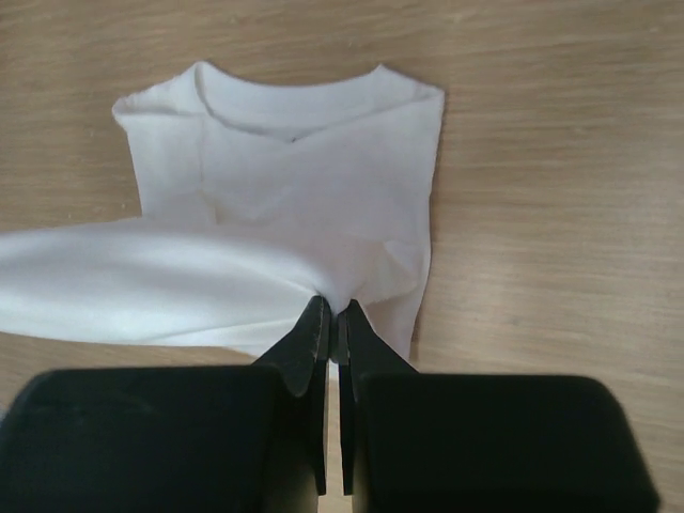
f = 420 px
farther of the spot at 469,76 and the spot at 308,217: spot at 308,217
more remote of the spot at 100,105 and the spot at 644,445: spot at 100,105
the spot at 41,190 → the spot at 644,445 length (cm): 56.9
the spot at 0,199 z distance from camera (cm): 46.0
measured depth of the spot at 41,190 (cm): 43.1
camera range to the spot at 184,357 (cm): 41.4
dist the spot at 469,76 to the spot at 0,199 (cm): 50.5
